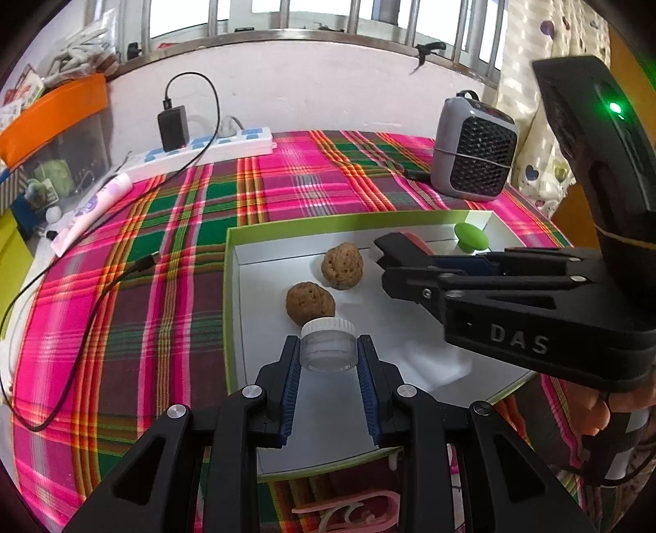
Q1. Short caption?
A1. Robot gripper holding a white cap

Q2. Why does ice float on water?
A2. Ice floats because it is less dense than liquid water.

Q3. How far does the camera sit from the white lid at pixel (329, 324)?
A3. About 11.1 cm.

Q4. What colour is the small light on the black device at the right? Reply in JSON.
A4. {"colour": "green"}

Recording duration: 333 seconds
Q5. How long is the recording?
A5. The recording is 333 seconds long.

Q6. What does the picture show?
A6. A black robot gripper holds a white cap over a shallow tray containing two brown walnut-like objects and a green item, on a table with a colourful plaid cloth, with a second black device marked "DAS" at the right.

